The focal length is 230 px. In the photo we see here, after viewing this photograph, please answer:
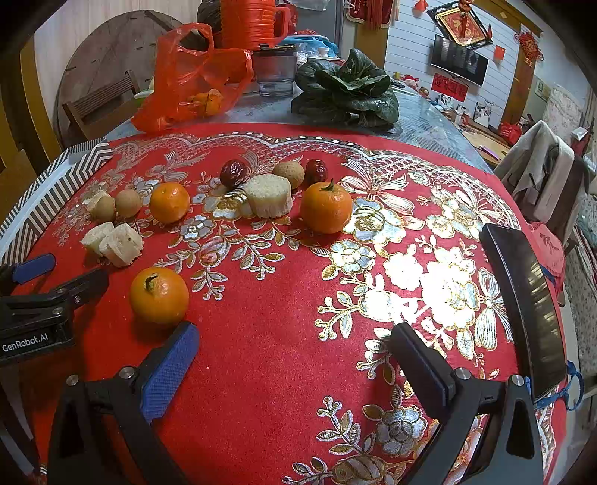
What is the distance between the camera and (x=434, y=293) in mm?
125

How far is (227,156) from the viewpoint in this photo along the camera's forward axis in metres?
0.22

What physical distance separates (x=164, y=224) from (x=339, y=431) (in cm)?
18.3

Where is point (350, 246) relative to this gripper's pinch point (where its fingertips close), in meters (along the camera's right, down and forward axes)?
(0.036, -0.043, 0.018)

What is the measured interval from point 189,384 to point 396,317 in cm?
11.8

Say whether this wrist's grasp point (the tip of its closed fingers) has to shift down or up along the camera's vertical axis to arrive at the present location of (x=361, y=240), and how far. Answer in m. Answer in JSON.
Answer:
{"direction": "up", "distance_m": 0.048}

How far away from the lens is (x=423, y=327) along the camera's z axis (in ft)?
0.37

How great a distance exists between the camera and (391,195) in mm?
181

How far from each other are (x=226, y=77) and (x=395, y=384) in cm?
46.9

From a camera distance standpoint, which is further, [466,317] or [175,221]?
[175,221]

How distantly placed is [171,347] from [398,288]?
0.413ft

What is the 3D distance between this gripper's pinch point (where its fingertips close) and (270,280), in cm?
2.7

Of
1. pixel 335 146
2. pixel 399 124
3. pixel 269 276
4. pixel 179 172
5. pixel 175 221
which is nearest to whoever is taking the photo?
pixel 269 276

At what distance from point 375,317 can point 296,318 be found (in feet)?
0.14

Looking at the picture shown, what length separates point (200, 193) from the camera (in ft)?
0.60

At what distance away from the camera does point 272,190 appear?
151mm

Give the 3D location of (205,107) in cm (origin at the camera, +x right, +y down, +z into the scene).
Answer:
(-14.4, -24.2, 29.2)

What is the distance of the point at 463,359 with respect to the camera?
9.8 centimetres

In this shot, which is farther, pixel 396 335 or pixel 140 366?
pixel 396 335

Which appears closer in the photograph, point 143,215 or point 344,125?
point 143,215

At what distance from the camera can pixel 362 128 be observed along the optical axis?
0.27 meters

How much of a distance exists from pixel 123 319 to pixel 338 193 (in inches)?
6.30

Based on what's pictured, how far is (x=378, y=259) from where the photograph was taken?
14.0cm

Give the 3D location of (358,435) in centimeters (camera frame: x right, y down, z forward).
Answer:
(3.0, 8.4, 8.0)

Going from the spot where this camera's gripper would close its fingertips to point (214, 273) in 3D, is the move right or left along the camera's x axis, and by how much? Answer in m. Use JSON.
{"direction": "left", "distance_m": 0.050}

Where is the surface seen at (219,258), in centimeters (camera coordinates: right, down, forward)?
(-4.8, 0.1, 14.1)

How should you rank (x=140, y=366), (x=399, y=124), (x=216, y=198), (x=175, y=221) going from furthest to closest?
(x=399, y=124)
(x=216, y=198)
(x=175, y=221)
(x=140, y=366)
